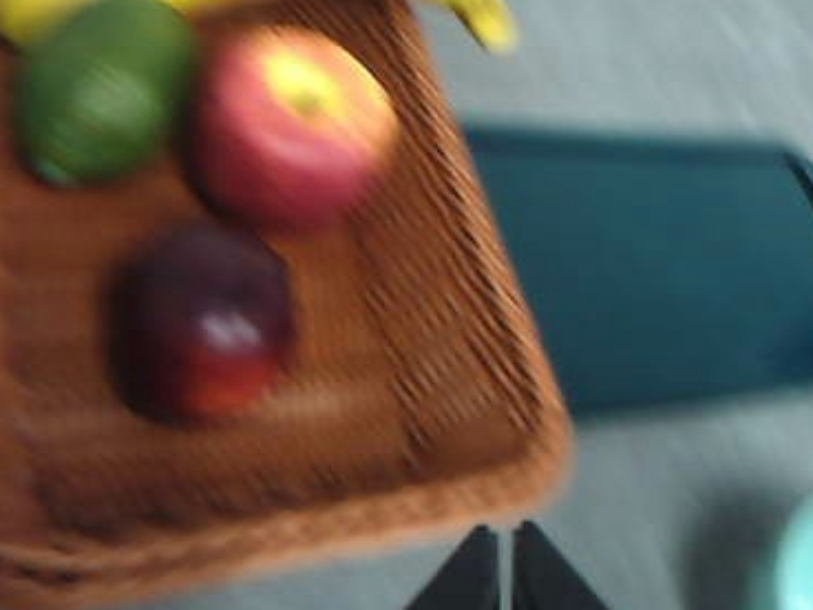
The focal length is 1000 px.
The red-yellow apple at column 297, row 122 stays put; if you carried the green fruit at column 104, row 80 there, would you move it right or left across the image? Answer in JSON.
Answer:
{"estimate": "right"}
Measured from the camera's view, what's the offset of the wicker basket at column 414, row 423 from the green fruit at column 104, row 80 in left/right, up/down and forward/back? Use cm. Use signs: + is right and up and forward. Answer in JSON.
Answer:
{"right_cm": 10.1, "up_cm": -12.1, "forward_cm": 3.9}
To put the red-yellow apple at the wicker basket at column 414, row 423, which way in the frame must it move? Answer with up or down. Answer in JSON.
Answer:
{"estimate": "down"}
